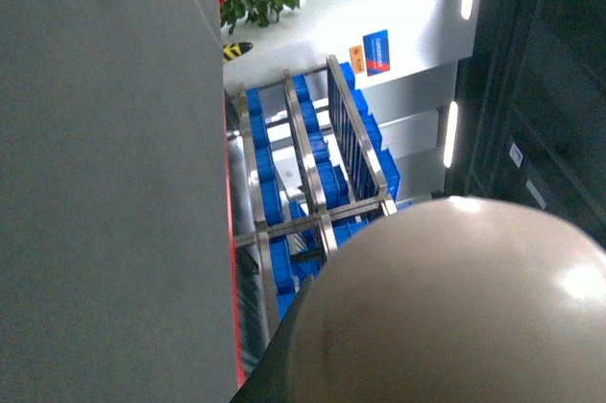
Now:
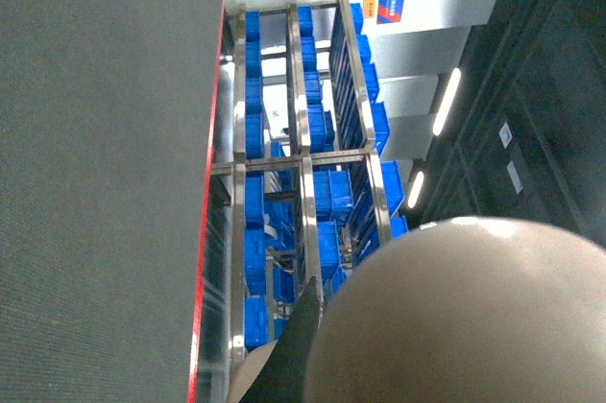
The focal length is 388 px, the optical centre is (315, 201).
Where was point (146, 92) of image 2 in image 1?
[171, 216]
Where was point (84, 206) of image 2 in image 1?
[138, 330]
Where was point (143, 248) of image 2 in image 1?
[186, 350]
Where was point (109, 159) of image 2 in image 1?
[150, 285]
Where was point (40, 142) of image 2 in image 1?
[102, 291]
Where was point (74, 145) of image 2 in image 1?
[125, 283]
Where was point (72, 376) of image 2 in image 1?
out of view
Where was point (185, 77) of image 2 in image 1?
[201, 188]
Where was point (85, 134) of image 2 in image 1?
[131, 272]
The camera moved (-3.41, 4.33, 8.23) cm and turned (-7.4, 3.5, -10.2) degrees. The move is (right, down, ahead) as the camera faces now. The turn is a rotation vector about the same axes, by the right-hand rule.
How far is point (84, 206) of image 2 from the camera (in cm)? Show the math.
Match in image 1: (138, 330)
Lens distortion: small
Corrected for the turn = (138, 330) rotated by (7.4, -3.5, 10.2) degrees = (98, 245)
Parallax in y = 245 - 206 = 39 px
Pixels from centre = 245 - 201 = 44 px
Depth = (focal length × move down - pixels from centre × move ahead) / parallax = (388 × 4.33 - 44 × 8.23) / 39 = (1680.04 - 362.12) / 39 = 1317.92 / 39 = 33.8 cm
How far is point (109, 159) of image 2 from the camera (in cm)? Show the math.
Match in image 1: (150, 285)
Lens distortion: small
Corrected for the turn = (150, 285) rotated by (7.4, -3.5, 10.2) degrees = (116, 203)
Parallax in y = 203 - 159 = 44 px
Pixels from centre = 203 - 201 = 2 px
Depth = (focal length × move down - pixels from centre × move ahead) / parallax = (388 × 4.33 - 2 × 8.23) / 44 = (1680.04 - 16.46) / 44 = 1663.58 / 44 = 37.8 cm
